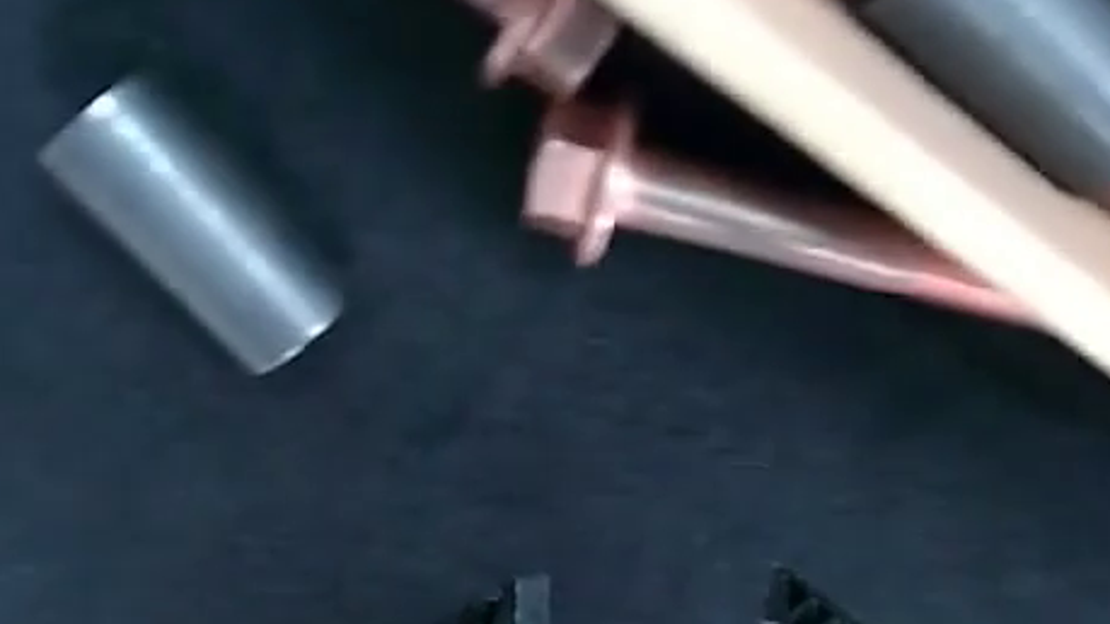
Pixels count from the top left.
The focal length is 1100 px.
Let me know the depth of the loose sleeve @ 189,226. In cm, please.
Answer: 13.6 cm
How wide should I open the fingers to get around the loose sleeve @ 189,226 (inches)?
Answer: 0.7 in
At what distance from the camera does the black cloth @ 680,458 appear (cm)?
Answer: 15.1 cm
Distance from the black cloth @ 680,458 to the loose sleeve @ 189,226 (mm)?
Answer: 69 mm
